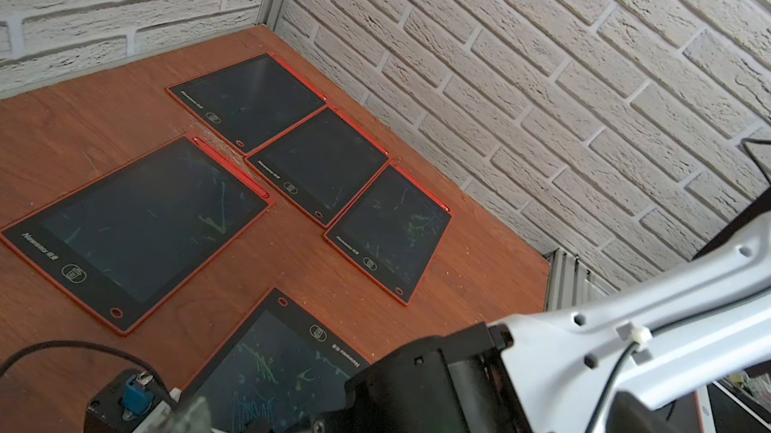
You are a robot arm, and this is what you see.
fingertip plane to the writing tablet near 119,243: 0.27m.
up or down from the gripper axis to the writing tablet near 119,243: Down.
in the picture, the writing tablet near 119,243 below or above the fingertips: Above.
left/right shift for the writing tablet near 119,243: Left 0.29m.
